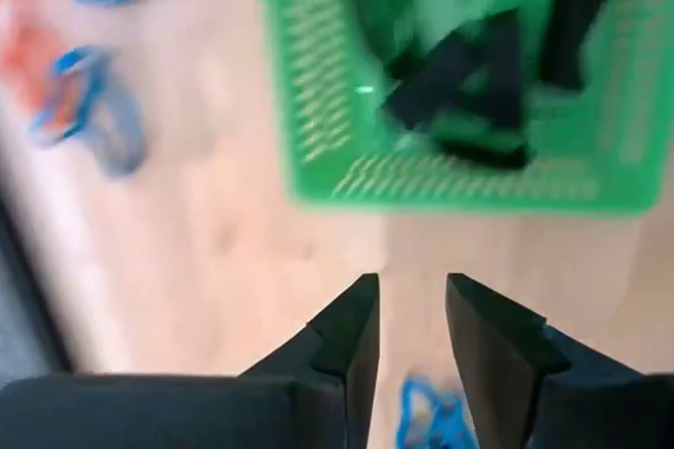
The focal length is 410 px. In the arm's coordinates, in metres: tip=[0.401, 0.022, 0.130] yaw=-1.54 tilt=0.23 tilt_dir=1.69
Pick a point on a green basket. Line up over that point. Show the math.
Green basket: pixel (602, 131)
Spot straight below the gripper: (438, 211)
Gap right in the picture ≈ 0.072 m
Gap up in the picture ≈ 0.031 m
Picture right, in the arm's axes = (cos(yaw), sin(yaw)) = (cos(-1.54), sin(-1.54)) = (0.031, -1.000)
Picture up, in the arm's axes = (-sin(yaw), cos(yaw)) = (1.000, 0.031)
Move = gap right * picture right + gap up * picture up = 0.072 * (0.031, -1.000) + 0.031 * (1.000, 0.031) = (0.033, -0.071) m
New position = tip + move = (0.401, 0.022) + (0.033, -0.071) = (0.434, -0.049) m
Distance to move = sqrt(0.033^2 + (-0.071)^2) = 0.078 m
Lined up before moving (within 0.02 m)? 0.078 >= 0.02, so no
